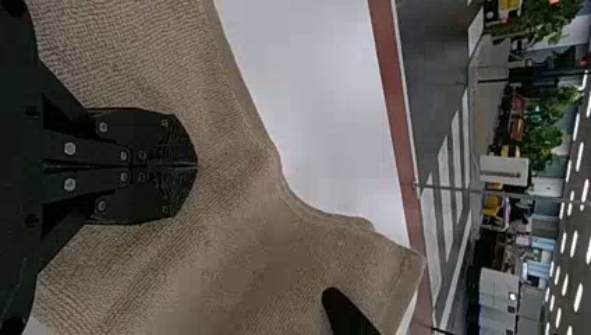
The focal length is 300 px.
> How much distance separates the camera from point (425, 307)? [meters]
About 4.219 m from the camera.
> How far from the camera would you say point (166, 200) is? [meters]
The depth is 0.168 m.
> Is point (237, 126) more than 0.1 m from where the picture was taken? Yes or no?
Yes
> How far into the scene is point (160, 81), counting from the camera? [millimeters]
About 173 mm from the camera.
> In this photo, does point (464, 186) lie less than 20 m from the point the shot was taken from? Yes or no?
Yes
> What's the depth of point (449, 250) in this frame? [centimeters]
About 518.6 cm from the camera.
